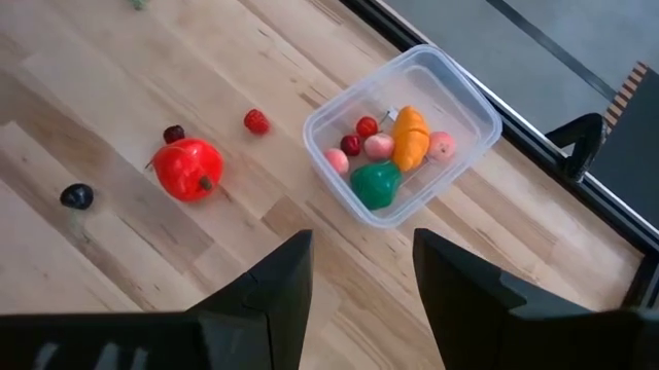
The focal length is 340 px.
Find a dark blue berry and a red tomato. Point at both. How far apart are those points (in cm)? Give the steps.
Dark blue berry: pixel (76, 195), depth: about 30.3 cm
Red tomato: pixel (187, 171), depth: about 29.6 cm
Offset across the image: about 10.8 cm
Depth offset = 30.3 - 29.6 = 0.7 cm
Total distance = sqrt(offset across the image^2 + depth offset^2) = sqrt(10.8^2 + 0.7^2) = 10.8 cm
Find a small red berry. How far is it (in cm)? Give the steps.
Pixel: (257, 122)
Opposite edges: (247, 113), (267, 133)
Span in the image = sqrt((267 - 247)^2 + (133 - 113)^2) = 28 px
Physical span: about 3.0 cm
Depth = focal length * physical span / span in the image = 340 * 3.0 / 28 = 36.4 cm
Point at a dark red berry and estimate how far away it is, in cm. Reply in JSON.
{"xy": [173, 134], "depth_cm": 33.4}
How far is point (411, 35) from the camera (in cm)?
41.6
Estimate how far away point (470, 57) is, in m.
1.531
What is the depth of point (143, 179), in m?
0.335
